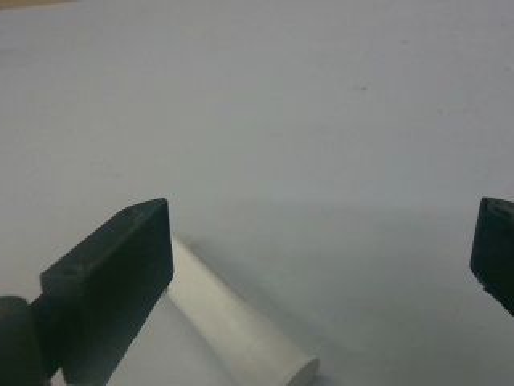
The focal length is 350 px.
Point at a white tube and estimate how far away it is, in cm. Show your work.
Position in the image: (264, 359)
Endpoints: (211, 345), (246, 303)
Apparent span = √((246 - 211)² + (345 - 303)²) = 55 px
Actual span ≈ 2.0 cm
Distance from the camera = focal length × actual span / apparent span = 350 × 2.0 / 55 = 12.7 cm
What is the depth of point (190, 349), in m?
0.150
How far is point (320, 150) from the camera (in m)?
0.199
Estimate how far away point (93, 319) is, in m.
0.064
